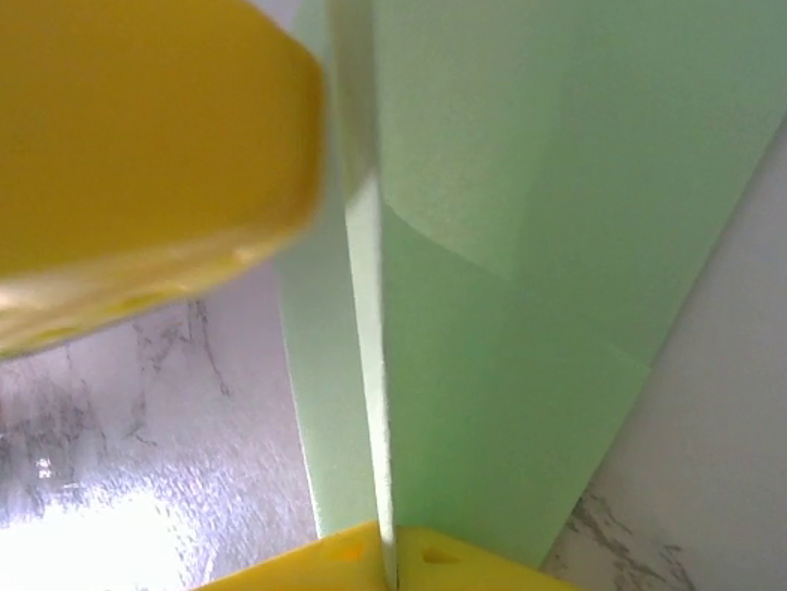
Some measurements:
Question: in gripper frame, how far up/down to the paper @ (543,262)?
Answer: The gripper should go 4.6 centimeters up.

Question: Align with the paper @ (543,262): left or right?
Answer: The paper @ (543,262)? right.

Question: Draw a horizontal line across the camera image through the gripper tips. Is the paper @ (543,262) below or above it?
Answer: In the camera image, the paper @ (543,262) is above the gripper tips.

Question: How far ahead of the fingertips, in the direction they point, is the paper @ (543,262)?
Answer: Around 0.7 centimeters to go.

